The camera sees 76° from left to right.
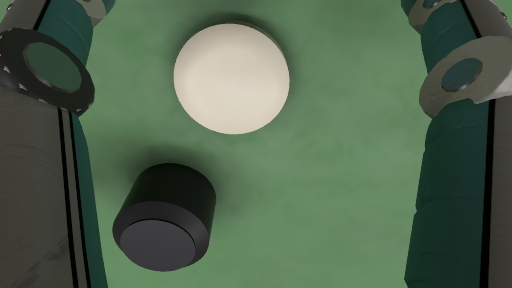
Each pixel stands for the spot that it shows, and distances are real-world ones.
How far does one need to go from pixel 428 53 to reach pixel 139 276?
39.4cm

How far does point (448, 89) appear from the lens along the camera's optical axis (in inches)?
2.34

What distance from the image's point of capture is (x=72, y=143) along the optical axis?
0.175 feet

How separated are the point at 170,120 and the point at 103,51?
2.82 inches

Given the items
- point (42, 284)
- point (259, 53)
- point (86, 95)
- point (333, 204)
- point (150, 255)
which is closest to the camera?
point (42, 284)

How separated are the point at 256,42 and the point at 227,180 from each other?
0.446 ft

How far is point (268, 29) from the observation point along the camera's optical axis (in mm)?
235

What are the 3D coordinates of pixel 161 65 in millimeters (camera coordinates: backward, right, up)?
(-250, -72, 60)

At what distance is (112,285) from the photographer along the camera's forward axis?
39.0 cm

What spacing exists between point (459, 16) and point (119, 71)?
238 mm

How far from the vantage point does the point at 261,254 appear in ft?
1.179

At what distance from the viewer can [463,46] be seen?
0.063 meters

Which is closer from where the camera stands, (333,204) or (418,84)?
(418,84)

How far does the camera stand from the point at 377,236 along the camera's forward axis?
1.125 ft

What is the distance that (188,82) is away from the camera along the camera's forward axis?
237mm

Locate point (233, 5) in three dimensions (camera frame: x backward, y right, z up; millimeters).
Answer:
(-227, -16, 96)

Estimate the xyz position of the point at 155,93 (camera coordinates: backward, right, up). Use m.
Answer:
(-0.262, -0.081, 0.040)

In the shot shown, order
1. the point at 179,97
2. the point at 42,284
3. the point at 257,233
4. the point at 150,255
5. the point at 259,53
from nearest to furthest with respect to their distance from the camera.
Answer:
the point at 42,284
the point at 259,53
the point at 179,97
the point at 150,255
the point at 257,233

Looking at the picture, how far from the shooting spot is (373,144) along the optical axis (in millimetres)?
285

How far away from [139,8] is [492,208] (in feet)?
0.789

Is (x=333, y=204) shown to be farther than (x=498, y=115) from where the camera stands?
Yes

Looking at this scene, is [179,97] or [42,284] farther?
[179,97]

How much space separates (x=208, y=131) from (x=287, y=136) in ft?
0.223
